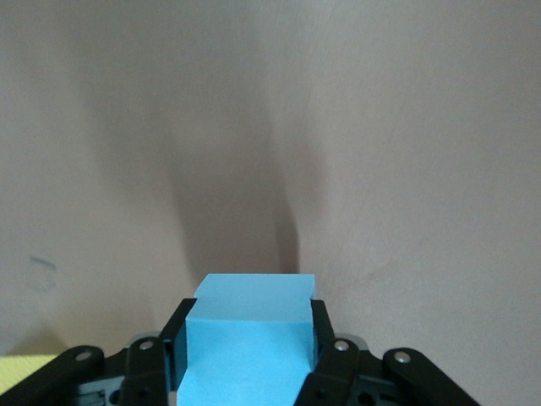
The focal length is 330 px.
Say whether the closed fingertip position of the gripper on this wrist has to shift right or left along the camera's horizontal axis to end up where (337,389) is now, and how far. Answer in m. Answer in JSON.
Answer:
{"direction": "right", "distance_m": 0.027}

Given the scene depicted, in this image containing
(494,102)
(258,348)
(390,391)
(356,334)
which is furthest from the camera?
(356,334)

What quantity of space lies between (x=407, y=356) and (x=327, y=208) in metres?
0.116

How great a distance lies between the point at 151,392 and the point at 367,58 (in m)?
0.193

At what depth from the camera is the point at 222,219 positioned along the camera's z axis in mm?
217

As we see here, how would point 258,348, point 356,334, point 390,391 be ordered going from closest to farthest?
point 390,391, point 258,348, point 356,334

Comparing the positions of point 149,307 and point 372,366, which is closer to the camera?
point 372,366

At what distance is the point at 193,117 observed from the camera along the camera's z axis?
205mm

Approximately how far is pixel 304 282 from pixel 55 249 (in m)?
0.181

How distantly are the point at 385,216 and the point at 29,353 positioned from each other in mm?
280

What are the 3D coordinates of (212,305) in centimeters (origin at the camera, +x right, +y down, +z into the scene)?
(-2.6, 4.3, 14.2)

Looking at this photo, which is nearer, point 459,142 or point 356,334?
point 459,142

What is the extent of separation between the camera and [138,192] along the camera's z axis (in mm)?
217

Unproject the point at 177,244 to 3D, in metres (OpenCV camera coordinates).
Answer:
(-0.065, 0.026, 0.222)

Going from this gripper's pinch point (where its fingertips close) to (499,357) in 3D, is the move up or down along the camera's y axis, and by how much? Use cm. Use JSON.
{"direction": "down", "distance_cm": 4.0}

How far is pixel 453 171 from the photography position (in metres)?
0.200

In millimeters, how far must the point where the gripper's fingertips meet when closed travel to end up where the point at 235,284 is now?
24

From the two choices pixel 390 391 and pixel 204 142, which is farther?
pixel 204 142

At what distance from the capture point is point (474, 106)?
0.632ft

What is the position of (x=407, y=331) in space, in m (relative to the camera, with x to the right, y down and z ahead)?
(0.092, 0.086, 0.223)

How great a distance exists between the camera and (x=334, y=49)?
7.56 inches

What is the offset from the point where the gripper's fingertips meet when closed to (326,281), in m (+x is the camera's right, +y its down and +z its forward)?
(0.046, -0.012, 0.056)

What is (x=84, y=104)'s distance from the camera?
0.684 ft

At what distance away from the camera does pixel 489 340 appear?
22.0cm

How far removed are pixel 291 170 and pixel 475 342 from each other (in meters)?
0.171

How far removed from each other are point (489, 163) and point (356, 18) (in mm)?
118

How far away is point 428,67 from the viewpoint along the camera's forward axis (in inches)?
7.49
